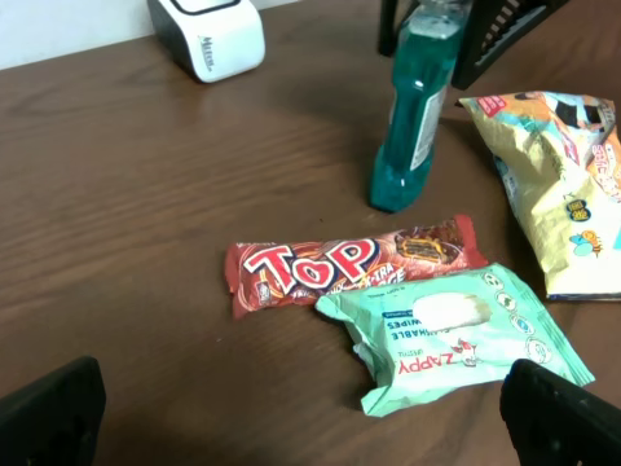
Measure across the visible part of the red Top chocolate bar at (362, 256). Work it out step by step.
Actual size ≈ 16.9 cm
Endpoints: (228, 282), (474, 235)
Size in the image = √((474 - 228)² + (282 - 235)²) = 250 px
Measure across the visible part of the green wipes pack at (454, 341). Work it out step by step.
Actual size ≈ 6.1 cm
Endpoints: (444, 277), (461, 386)
Size in the image = √((461 - 444)² + (386 - 277)²) = 110 px
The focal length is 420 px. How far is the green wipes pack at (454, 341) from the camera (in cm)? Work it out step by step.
Distance from the camera = focal length × actual size / size in the image = 420 × 6.1 / 110 = 23.3 cm
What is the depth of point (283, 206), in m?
0.33
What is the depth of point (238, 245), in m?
0.27
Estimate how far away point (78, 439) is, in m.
0.09
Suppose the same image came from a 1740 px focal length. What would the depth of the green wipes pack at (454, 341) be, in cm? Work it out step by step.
Distance from the camera = focal length × actual size / size in the image = 1740 × 6.1 / 110 = 96.5 cm
